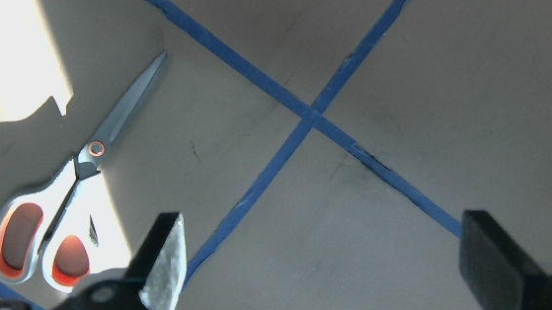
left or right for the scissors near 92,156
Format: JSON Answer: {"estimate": "left"}
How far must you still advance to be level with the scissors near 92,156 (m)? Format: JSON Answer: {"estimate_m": 0.150}
